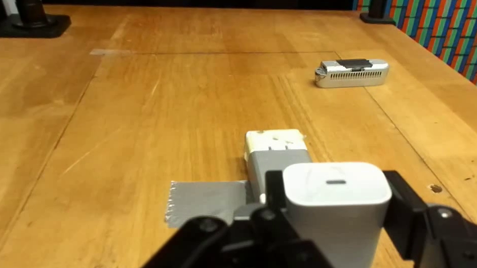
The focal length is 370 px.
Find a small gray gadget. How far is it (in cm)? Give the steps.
Position in the image: (340, 73)
Endpoints: (315, 74), (387, 71)
Apparent span = √((387 − 315)² + (74 − 71)²) = 72 px
Real span ≈ 8.7 cm
Distance = focal length × real span ÷ apparent span = 370 × 8.7 ÷ 72 = 44.7 cm
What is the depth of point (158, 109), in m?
0.368
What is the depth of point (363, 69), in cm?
42.3
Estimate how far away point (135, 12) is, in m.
0.625
